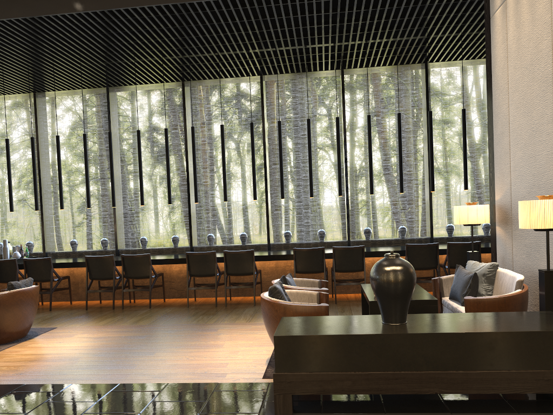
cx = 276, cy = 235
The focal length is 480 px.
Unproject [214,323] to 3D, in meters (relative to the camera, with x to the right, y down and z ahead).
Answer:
(-0.77, 1.09, 5.91)

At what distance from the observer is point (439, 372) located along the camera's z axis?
2.94 metres

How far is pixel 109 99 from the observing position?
9.23m

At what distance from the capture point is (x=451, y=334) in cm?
294

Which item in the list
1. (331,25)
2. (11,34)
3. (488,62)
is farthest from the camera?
(331,25)

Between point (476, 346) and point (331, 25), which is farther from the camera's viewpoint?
point (331, 25)

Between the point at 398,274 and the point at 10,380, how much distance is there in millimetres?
3325

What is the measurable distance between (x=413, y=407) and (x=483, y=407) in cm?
44

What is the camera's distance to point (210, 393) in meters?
3.52

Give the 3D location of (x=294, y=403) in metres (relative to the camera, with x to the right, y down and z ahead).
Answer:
(0.12, 1.14, 3.25)

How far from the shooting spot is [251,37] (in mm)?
7633

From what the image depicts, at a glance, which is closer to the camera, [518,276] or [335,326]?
[335,326]

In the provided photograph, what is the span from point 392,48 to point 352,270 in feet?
12.2

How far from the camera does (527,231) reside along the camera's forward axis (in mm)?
4554

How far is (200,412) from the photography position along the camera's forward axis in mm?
3191

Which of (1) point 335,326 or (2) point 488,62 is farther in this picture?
(2) point 488,62

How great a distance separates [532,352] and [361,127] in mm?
6513

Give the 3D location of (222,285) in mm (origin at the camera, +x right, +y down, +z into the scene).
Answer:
(-845, 774, 7522)

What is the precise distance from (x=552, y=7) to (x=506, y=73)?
1052 millimetres

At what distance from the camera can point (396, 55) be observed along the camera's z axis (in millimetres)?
8106

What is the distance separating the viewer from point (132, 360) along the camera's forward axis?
449cm

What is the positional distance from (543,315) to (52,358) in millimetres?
4305

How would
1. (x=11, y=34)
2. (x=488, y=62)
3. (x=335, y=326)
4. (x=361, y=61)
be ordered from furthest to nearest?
(x=361, y=61) > (x=11, y=34) > (x=488, y=62) > (x=335, y=326)
